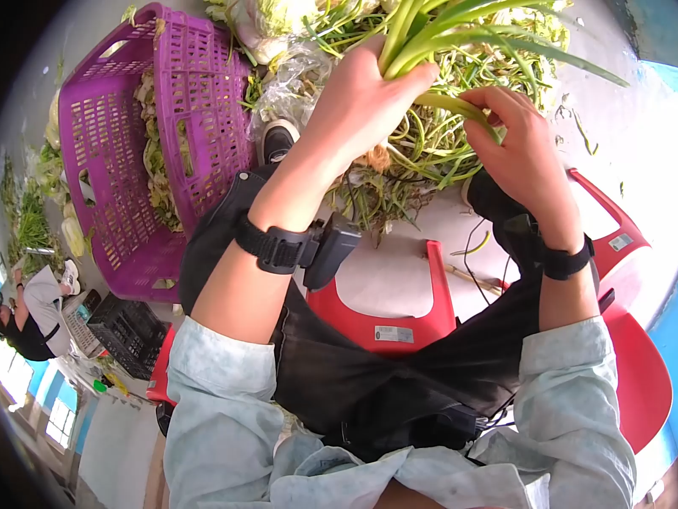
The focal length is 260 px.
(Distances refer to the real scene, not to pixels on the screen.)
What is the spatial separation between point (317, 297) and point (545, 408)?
51.7cm

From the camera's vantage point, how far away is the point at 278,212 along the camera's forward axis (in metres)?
0.18

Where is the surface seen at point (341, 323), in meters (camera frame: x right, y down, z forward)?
(0.004, 0.135, 0.501)

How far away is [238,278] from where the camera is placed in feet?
0.62

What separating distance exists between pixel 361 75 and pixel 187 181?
0.37 m

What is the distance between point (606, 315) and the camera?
1.269 feet

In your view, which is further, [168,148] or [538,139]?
[168,148]

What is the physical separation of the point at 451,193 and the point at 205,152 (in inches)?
26.49

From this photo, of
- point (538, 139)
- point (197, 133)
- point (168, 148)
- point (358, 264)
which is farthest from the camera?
point (358, 264)

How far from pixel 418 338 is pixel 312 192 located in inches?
15.45

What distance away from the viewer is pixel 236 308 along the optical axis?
0.20 meters

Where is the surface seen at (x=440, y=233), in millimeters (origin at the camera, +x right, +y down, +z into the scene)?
(328, -71, 802)

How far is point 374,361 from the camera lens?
1.286 ft

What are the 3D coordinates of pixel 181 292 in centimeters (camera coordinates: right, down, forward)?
(-19.6, 4.5, 27.7)

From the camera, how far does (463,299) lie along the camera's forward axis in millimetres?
835

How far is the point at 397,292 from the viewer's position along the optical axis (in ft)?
3.09

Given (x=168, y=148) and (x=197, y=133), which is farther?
(x=197, y=133)

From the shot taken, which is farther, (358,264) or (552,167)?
(358,264)

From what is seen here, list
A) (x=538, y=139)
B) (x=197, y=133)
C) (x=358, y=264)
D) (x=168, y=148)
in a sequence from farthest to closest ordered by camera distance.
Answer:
1. (x=358, y=264)
2. (x=197, y=133)
3. (x=168, y=148)
4. (x=538, y=139)

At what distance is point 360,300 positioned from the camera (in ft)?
3.16

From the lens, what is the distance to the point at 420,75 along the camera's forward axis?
6.55 inches

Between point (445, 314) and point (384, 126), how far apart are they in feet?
1.67

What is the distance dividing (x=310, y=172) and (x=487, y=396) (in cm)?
39.9
